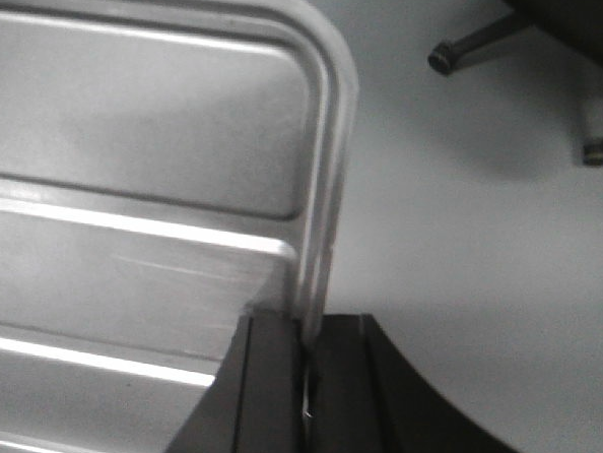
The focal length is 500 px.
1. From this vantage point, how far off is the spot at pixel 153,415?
0.156 meters, roughly.
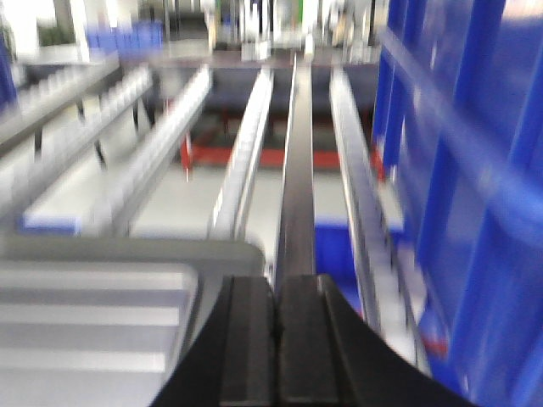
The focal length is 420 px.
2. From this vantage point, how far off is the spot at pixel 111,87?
0.991 meters, roughly.
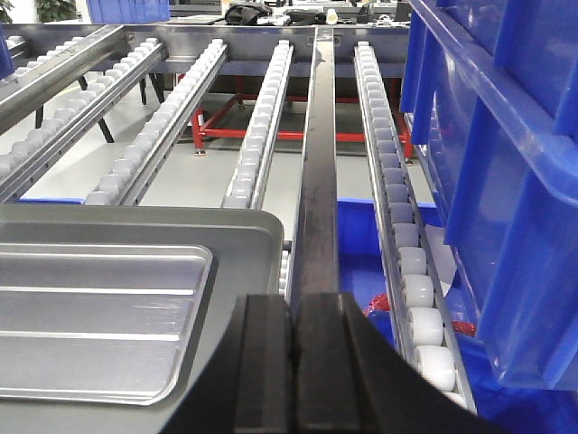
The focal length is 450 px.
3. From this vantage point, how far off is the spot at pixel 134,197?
0.523 meters, roughly.
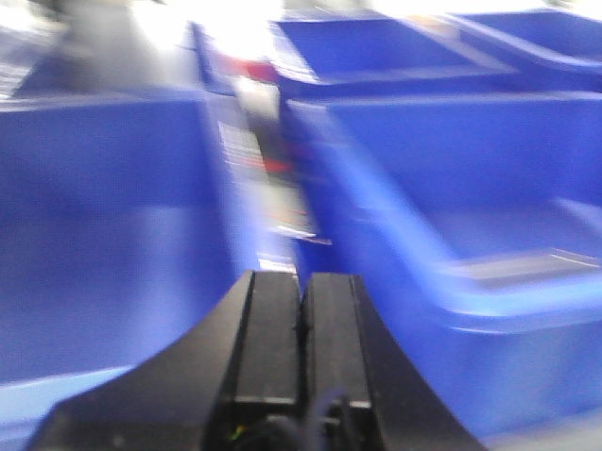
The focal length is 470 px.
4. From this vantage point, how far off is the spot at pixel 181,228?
0.567 meters, roughly.
